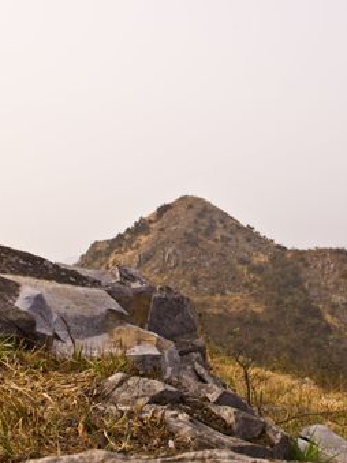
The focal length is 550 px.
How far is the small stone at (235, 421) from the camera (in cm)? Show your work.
Edges: (208, 406), (265, 428)
Physical size ≈ 33.8 cm
Size in the image = √((265 − 208)² + (428 − 406)²) = 61 px
Depth = focal length × physical size / size in the image = 550 × 33.8 / 61 = 304.8 cm
